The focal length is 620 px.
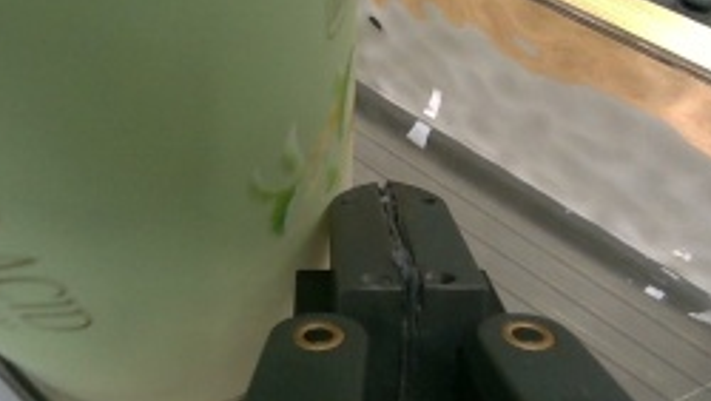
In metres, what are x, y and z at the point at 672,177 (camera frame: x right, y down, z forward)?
(0.090, -0.007, 0.179)

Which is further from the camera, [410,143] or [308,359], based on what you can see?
[410,143]

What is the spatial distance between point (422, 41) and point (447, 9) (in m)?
0.020

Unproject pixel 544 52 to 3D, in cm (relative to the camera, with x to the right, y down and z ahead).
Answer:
(5.3, -4.2, 17.6)

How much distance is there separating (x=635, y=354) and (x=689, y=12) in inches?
47.15

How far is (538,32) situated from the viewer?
0.566 ft

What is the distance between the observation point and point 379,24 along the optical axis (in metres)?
0.214

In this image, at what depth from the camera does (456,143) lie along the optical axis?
23.0 cm

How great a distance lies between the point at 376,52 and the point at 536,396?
0.180 metres

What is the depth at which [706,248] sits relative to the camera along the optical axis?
189 mm

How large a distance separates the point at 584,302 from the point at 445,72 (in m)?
0.088

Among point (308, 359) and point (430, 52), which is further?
point (430, 52)

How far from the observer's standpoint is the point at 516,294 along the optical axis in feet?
0.657

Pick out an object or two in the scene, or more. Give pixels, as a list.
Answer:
- green bottle [12,72]

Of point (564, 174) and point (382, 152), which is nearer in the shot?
point (564, 174)

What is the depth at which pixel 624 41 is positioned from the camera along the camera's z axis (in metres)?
0.158

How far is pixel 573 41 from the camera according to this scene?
6.58 inches

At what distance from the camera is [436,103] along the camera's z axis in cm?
22.6
